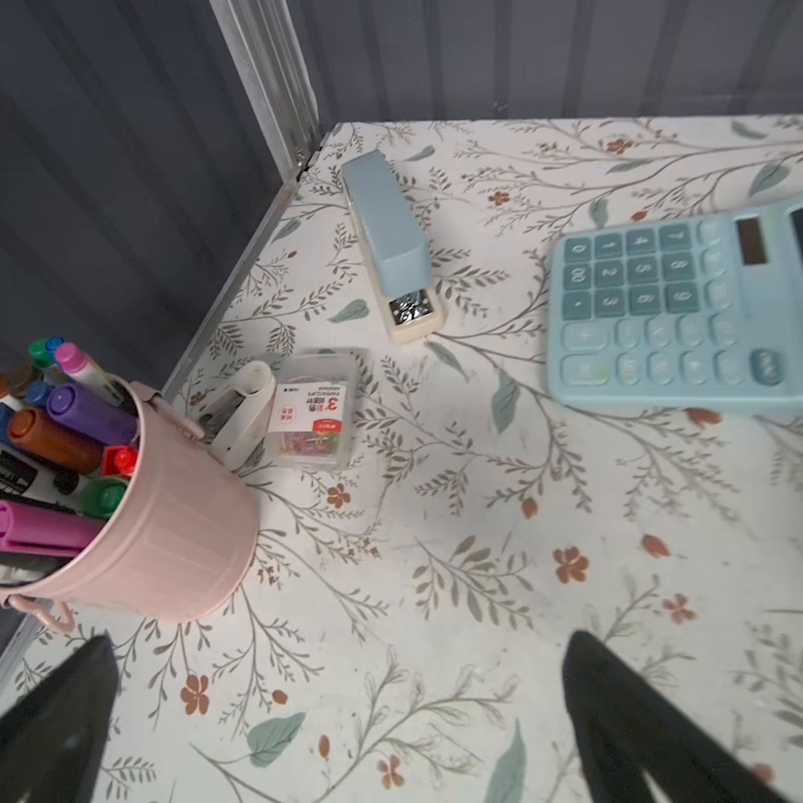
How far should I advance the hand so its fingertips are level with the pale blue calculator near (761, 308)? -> Still 6 inches.
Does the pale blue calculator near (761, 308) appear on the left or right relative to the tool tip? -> Hmm, right.
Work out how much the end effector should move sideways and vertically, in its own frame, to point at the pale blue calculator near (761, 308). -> Move the gripper 9 inches right and 1 inch up.
